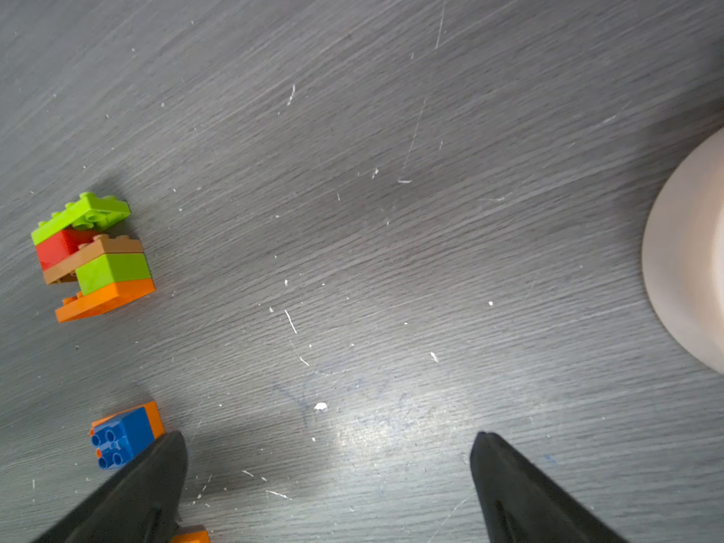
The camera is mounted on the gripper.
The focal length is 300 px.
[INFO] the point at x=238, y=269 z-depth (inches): 8.2
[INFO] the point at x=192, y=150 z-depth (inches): 8.2
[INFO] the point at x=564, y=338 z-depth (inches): 6.6
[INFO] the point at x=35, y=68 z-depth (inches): 9.4
